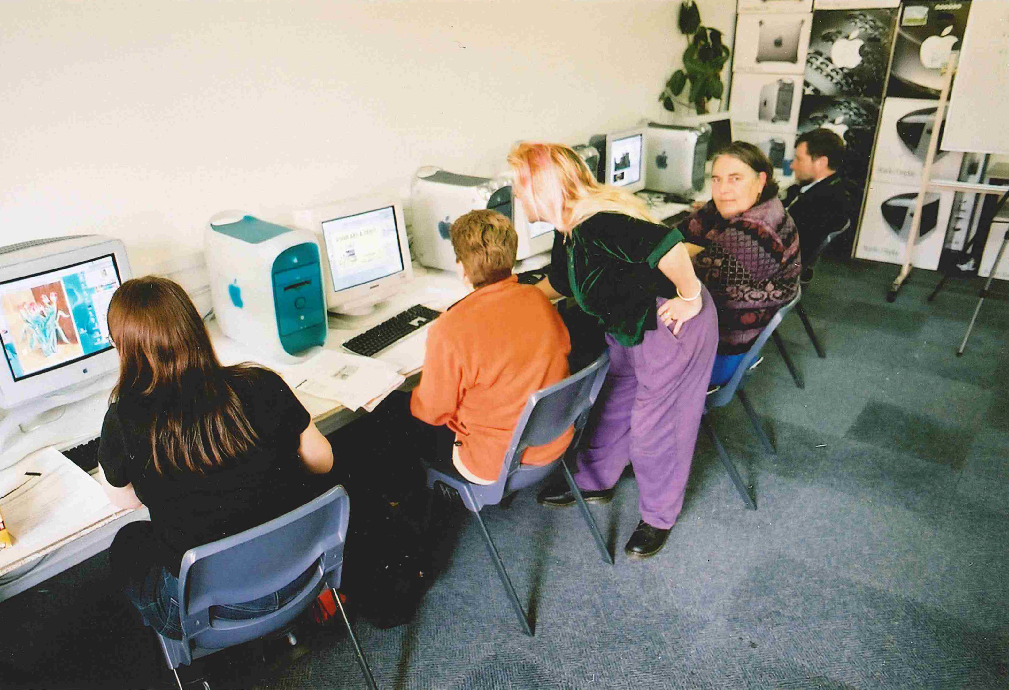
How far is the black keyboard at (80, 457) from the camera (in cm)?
170.1
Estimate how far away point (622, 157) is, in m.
3.820
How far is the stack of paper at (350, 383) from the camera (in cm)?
202.5
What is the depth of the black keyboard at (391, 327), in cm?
234.8
